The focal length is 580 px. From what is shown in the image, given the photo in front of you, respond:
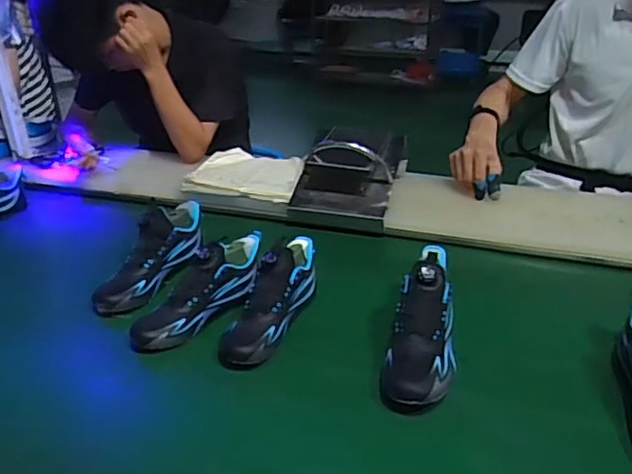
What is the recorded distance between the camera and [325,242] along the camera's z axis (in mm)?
1164

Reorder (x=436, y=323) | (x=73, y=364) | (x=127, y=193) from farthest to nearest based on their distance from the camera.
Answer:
(x=127, y=193)
(x=73, y=364)
(x=436, y=323)

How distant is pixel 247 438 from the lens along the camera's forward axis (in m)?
0.746

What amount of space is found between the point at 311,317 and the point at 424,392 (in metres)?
0.279

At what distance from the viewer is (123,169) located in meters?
1.502

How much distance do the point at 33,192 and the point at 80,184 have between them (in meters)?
0.109

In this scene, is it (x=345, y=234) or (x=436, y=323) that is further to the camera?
(x=345, y=234)

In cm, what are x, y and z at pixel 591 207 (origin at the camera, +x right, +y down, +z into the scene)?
(59.9, -6.3, 126.0)

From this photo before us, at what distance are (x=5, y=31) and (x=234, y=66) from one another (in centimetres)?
59.4

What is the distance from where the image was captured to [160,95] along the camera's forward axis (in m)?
1.463

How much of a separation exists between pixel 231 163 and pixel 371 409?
0.867m

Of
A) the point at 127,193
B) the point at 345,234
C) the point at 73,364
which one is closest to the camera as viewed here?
the point at 73,364

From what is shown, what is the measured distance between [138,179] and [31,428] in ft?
2.741

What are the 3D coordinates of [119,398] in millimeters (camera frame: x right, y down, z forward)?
(-290, 238, 853)

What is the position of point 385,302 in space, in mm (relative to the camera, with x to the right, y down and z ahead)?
(115, 109, 967)

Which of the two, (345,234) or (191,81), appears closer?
(345,234)

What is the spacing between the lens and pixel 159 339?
874 mm

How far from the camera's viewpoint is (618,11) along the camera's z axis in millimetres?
1384

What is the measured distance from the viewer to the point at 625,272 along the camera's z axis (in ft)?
4.095

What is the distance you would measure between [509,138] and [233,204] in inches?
41.16

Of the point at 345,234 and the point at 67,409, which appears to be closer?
the point at 67,409

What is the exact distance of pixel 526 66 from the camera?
1.542 metres

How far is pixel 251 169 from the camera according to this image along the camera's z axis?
1418 millimetres
